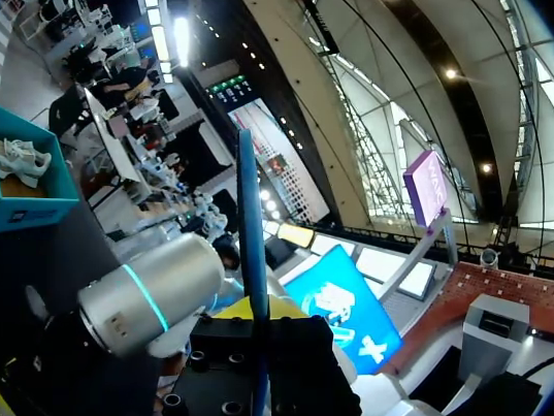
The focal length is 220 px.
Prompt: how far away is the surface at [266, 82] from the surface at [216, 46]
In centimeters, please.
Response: My estimate is 222 cm.

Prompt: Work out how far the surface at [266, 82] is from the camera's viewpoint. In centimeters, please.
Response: About 604 cm from the camera.

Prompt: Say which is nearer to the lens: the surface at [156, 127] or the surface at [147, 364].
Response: The surface at [147, 364], it seems.

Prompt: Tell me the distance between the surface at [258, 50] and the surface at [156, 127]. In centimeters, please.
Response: I get 384 cm.

